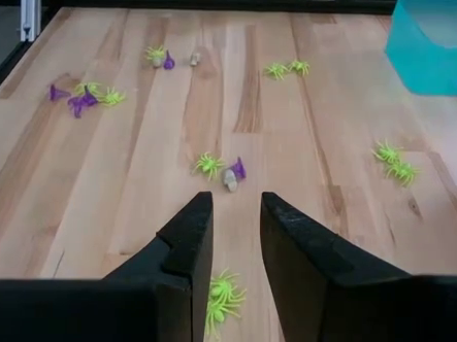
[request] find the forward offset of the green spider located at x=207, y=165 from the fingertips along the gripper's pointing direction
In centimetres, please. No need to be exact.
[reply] 20 centimetres
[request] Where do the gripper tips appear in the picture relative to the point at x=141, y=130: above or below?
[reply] below
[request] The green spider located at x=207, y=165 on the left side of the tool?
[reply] yes
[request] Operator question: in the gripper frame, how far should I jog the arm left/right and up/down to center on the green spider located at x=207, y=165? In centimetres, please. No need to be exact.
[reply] 1 centimetre to the left / 7 centimetres down
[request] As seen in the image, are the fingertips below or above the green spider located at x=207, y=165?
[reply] below
